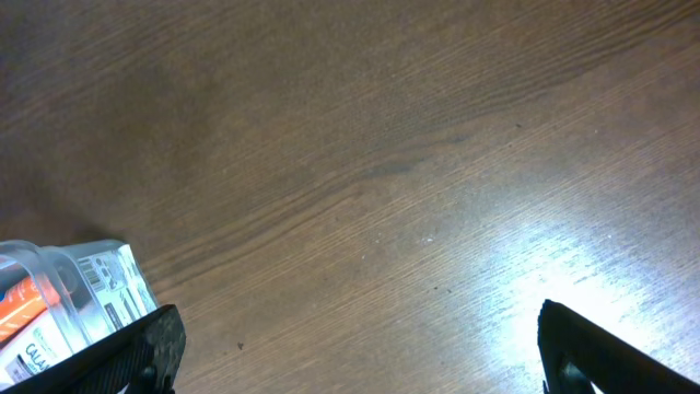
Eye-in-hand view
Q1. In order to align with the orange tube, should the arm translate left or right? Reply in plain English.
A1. Left, no doubt.

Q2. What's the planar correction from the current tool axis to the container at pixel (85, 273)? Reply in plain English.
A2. Go 16.1 cm to the left and 6.2 cm down.

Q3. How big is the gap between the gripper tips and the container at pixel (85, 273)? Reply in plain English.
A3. The gap is 20.1 cm.

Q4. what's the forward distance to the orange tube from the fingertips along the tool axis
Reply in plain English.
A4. About 12.2 cm along the axis.

